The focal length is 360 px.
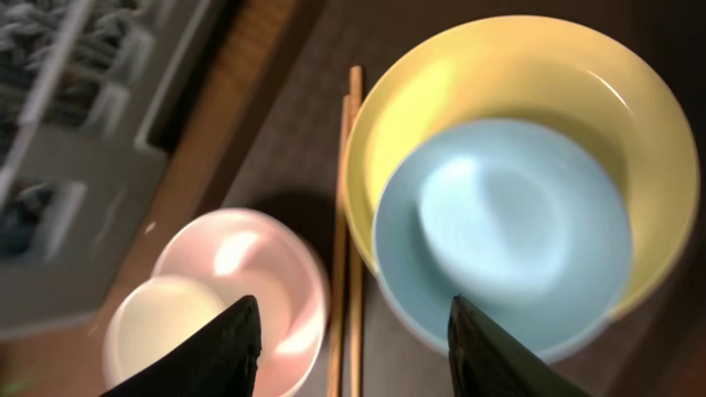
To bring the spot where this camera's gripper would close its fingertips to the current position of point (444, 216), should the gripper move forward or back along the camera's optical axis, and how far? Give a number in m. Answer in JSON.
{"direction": "forward", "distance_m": 0.129}

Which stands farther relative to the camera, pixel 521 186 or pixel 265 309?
pixel 265 309

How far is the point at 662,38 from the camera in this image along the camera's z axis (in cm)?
20.3

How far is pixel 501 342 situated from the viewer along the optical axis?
7.0 cm

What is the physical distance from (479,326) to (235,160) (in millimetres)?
232

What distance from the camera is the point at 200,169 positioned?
283 mm

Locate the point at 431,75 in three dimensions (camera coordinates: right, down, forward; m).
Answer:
(0.052, -0.077, 0.227)

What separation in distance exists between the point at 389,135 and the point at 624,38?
0.148 metres

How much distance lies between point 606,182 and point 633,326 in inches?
3.74

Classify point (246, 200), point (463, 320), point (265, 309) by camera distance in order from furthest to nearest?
point (246, 200)
point (265, 309)
point (463, 320)

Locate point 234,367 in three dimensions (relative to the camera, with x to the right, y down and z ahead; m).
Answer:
(-0.024, 0.035, 0.073)

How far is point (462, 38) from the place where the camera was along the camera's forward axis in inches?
8.66

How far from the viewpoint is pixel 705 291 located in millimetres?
190

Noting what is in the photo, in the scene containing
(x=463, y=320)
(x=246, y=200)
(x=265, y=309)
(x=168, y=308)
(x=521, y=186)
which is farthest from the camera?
(x=246, y=200)

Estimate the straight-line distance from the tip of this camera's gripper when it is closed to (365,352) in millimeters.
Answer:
160

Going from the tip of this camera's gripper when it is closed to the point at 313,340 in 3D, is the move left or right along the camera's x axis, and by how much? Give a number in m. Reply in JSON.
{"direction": "left", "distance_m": 0.021}

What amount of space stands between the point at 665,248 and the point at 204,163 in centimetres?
30.0

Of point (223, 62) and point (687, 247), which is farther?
point (223, 62)

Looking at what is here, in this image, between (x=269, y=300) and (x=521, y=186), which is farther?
(x=269, y=300)

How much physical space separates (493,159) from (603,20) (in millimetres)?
106

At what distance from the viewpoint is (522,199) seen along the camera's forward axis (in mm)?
213

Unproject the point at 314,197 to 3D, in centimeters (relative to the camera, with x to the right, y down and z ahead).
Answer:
(-2.5, 0.1, 25.4)

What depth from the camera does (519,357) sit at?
65 millimetres

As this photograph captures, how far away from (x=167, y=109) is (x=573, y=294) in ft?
0.957

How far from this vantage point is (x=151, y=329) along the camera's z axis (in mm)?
181

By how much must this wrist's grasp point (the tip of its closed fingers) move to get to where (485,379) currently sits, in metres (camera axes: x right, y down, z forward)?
(0.028, 0.003, -0.022)

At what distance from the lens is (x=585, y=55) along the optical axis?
7.74 inches
